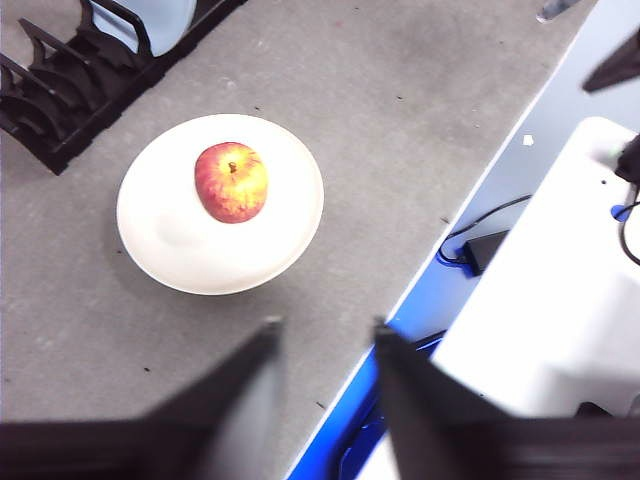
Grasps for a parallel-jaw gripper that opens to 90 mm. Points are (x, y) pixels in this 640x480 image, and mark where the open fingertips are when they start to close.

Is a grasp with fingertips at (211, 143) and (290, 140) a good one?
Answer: No

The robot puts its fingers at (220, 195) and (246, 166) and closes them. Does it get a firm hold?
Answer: No

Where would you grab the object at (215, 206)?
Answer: [[186, 184], [276, 177]]

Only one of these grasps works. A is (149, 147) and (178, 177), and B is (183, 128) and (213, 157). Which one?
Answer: B

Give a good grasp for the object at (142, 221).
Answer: [[285, 239], [314, 264]]

